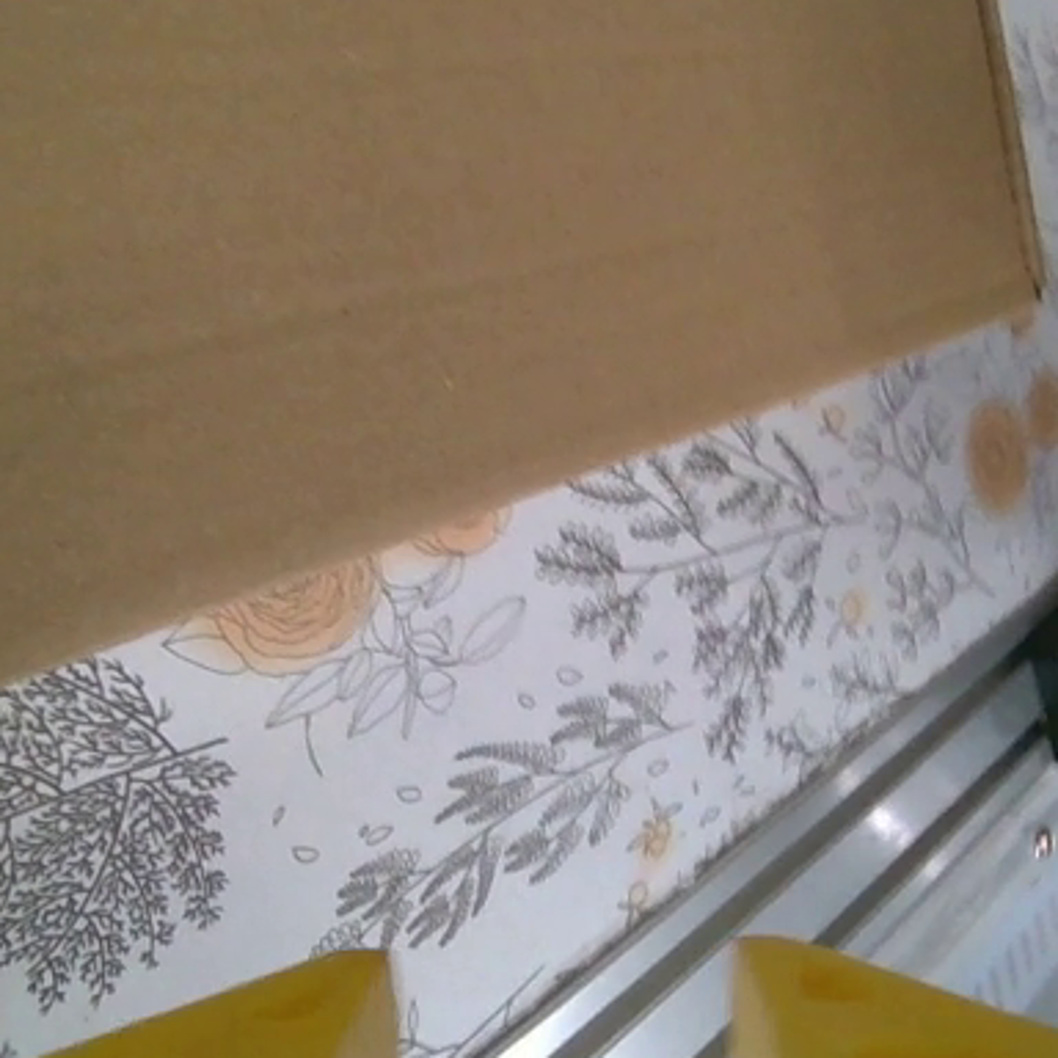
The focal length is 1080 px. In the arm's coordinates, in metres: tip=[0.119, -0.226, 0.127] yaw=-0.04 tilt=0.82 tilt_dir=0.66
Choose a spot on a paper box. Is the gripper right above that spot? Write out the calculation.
Paper box: at (337, 268)
Going straight down, the gripper lands at: (129, 824)
Error right in the picture ≈ 0.012 m
Error up in the picture ≈ 0.084 m
Picture right, in the arm's axes = (cos(yaw), sin(yaw)) = (cos(-0.04), sin(-0.04)) = (0.999, -0.040)
Picture up, in the arm's axes = (-sin(yaw), cos(yaw)) = (0.040, 0.999)
Move = error right · picture right + error up · picture up = 0.012 · (0.999, -0.040) + 0.084 · (0.040, 0.999) = (0.015, 0.083) m
Goal = tip + move = (0.119, -0.226) + (0.015, 0.083) = (0.134, -0.143) m
Distance to move = √(0.015² + 0.083²) = 0.084 m
Lined up (within 0.02 m)? 0.084 ≥ 0.02, so no
